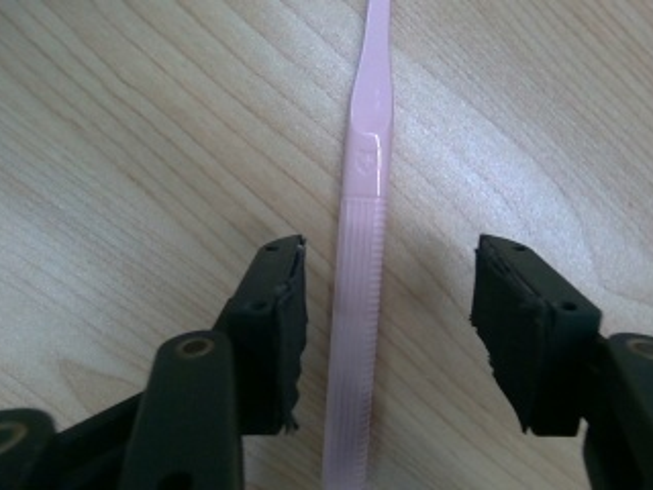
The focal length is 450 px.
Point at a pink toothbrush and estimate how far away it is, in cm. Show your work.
Location: (360, 266)
Edge pixels: (337, 243), (381, 246)
Size in the image = √((381 - 337)² + (246 - 243)²) = 44 px
Actual size ≈ 1.3 cm
Distance from the camera = focal length · actual size / size in the image = 450 · 1.3 / 44 = 13.3 cm
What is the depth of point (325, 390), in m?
0.13
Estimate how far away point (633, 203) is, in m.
0.13
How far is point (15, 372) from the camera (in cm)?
13.1
